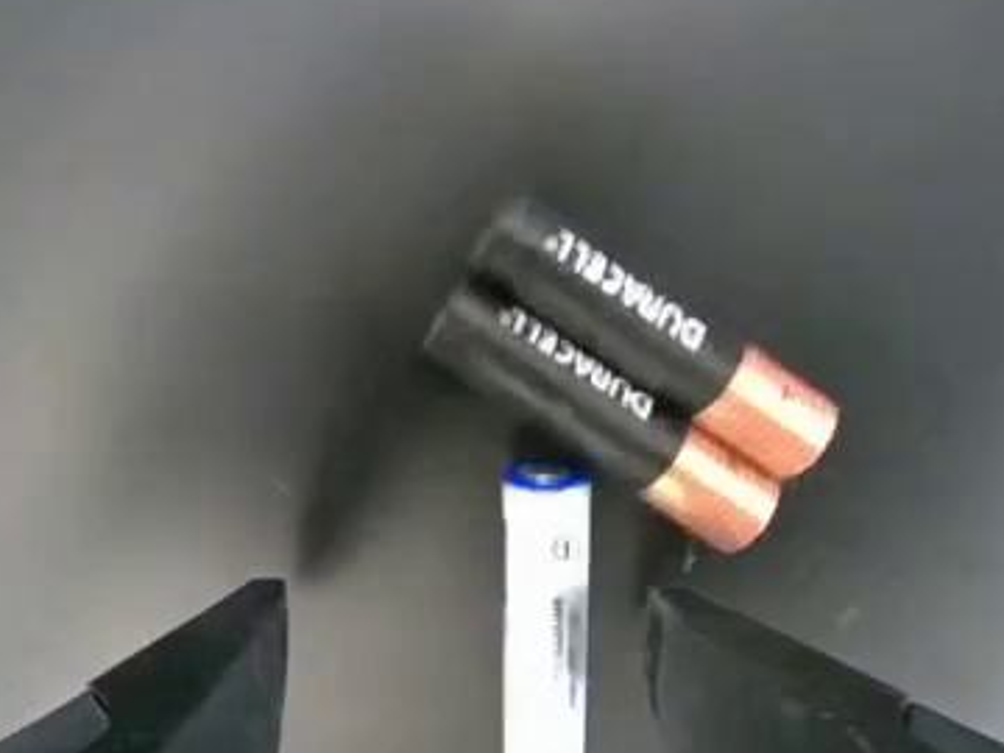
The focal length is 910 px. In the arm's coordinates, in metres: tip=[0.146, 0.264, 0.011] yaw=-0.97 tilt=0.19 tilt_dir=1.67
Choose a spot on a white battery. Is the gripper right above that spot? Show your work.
White battery: pixel (545, 631)
Spot straight below the gripper: (474, 611)
Gap right in the image ≈ 0.008 m
Gap up in the image ≈ 0.002 m
Image right, in the arm's axes = (cos(yaw), sin(yaw)) = (cos(-0.97), sin(-0.97)) = (0.565, -0.825)
Image up, in the arm's axes = (-sin(yaw), cos(yaw)) = (0.825, 0.565)
Move = gap right · image right + gap up · image up = 0.008 · (0.565, -0.825) + 0.002 · (0.825, 0.565) = (0.006, -0.005) m
Target = tip + move = (0.146, 0.264) + (0.006, -0.005) = (0.152, 0.259) m
Length of the move = √(0.006² + (-0.005)²) = 0.008 m
Lined up (within 0.02 m)? 0.008 < 0.02, so yes
